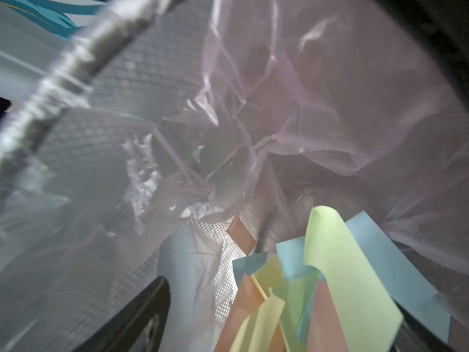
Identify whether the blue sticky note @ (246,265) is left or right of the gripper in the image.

left

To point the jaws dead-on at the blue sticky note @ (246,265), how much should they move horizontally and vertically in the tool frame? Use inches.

left by 0.6 inches, down by 3.1 inches

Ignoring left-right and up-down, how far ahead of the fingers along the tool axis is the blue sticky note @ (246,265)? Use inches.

3.0 inches

